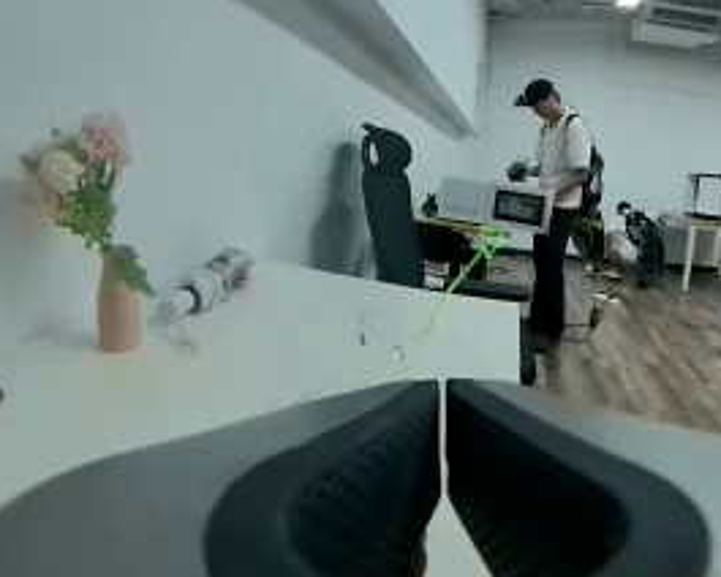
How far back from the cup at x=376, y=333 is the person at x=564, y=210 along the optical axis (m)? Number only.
1.86

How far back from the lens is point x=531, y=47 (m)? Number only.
4.17

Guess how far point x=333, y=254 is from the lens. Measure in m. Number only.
1.49

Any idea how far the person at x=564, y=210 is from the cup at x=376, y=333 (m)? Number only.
2.29

